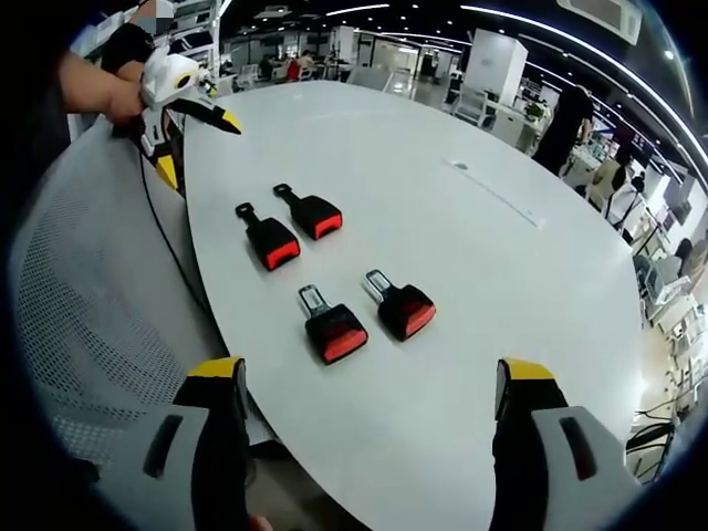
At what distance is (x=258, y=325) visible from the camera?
0.23 metres

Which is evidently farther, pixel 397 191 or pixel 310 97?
pixel 310 97

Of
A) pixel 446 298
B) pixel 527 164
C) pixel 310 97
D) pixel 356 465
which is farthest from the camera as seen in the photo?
pixel 310 97

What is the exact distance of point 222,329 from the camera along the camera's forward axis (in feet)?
0.73

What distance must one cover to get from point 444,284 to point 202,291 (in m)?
0.32

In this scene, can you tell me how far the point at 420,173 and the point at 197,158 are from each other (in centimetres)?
60.1

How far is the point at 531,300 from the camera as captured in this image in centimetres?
30.6

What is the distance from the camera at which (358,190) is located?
1.384 feet

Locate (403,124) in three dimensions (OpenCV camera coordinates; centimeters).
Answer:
(15.5, -52.3, 75.0)

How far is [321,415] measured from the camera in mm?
183

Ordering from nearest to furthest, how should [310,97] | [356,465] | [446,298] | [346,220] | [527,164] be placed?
[356,465] → [446,298] → [346,220] → [527,164] → [310,97]

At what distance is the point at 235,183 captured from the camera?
0.41 m

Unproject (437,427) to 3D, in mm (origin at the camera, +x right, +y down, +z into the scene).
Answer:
(76, 162, 184)

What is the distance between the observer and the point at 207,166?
1.487ft

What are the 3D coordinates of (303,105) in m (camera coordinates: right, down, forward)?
(-0.249, -0.688, 0.820)

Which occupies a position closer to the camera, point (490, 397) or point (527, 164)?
point (490, 397)

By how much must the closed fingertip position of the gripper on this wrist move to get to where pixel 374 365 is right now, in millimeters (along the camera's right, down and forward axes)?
(9, 41, 98)

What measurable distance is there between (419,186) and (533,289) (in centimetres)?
30.6

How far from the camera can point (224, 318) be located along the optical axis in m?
0.23

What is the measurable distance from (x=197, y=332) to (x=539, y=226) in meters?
0.71

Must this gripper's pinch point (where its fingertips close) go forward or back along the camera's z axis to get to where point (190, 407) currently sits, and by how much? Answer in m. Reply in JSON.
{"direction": "back", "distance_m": 0.068}

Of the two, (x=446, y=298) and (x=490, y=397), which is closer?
(x=490, y=397)

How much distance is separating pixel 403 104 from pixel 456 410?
1.30 meters

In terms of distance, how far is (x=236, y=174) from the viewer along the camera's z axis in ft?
1.41

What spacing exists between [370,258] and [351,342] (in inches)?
5.10

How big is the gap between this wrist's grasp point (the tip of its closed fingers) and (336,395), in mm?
100

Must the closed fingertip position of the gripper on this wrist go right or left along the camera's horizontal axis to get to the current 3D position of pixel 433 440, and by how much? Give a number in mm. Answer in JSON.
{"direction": "right", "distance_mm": 66}
